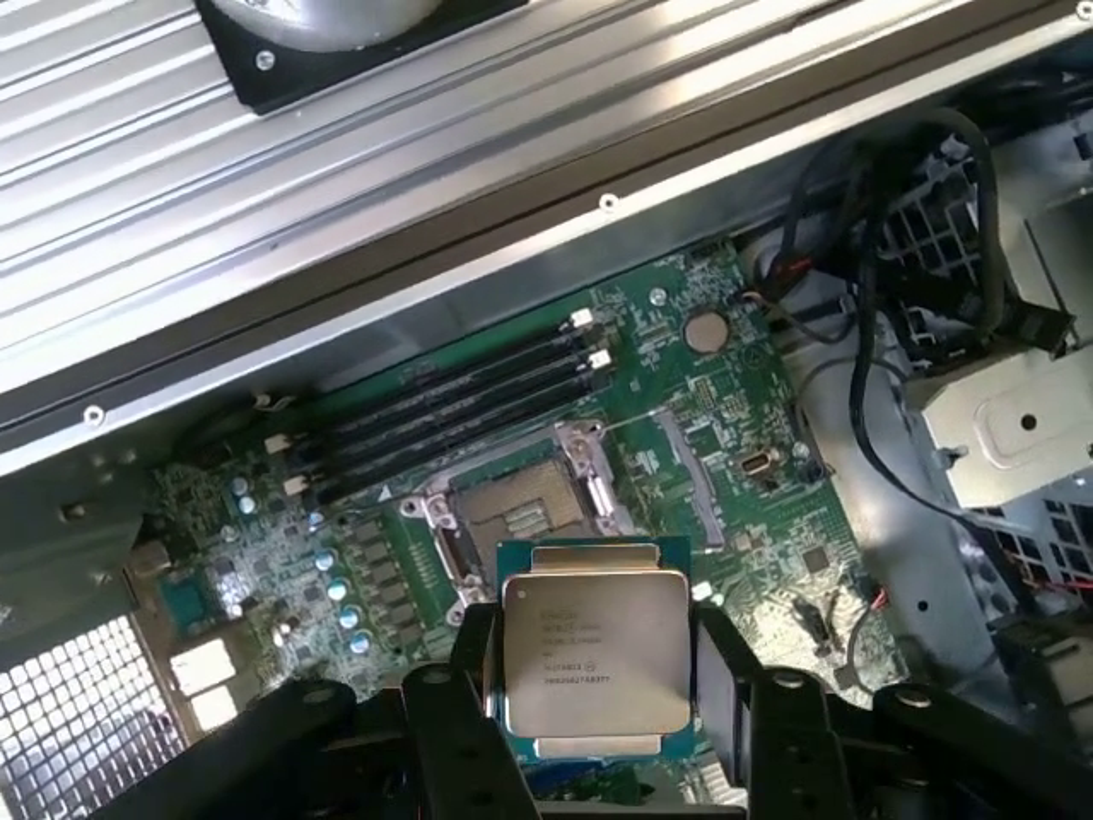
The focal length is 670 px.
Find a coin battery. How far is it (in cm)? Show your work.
Position in the image: (704, 330)
Edges: (691, 317), (721, 347)
Span in the image = sqrt((721 - 691)^2 + (347 - 317)^2) = 42 px
Physical span: about 2.0 cm
Distance = focal length * physical span / span in the image = 670 * 2.0 / 42 = 31.9 cm
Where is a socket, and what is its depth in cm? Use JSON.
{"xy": [514, 503], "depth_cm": 31.5}
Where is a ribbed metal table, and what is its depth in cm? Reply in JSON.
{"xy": [344, 139], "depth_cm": 34.4}
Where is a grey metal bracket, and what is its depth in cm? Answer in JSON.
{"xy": [1008, 419], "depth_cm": 24.5}
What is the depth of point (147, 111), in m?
0.341
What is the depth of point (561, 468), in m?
0.316
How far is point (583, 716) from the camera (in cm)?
13.5
